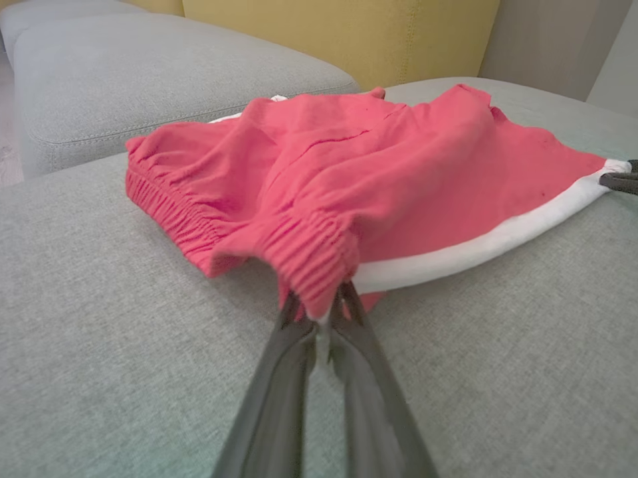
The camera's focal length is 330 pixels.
- range to pixel (443, 259): 6.0 inches
- proximity winner pixel (488, 363) vs pixel (428, 46): pixel (488, 363)
- sensor-to-pixel (42, 314) distance: 5.2 inches
- pixel (345, 105) camera range: 11.1 inches
- pixel (499, 210) camera depth: 7.3 inches
- depth reading for pixel (491, 191): 7.6 inches
